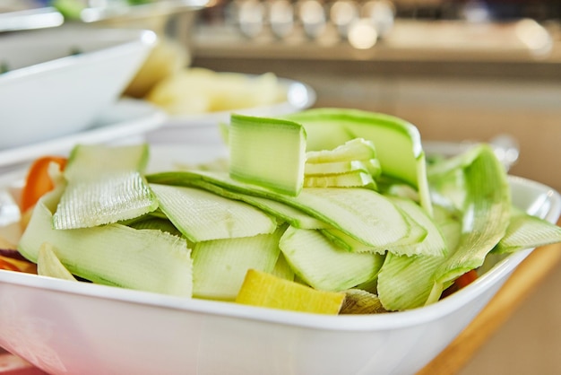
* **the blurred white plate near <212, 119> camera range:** 909 mm
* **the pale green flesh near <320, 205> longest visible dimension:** 126 mm
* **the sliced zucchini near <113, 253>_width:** 28 mm
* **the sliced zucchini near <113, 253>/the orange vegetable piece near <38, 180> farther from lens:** the orange vegetable piece
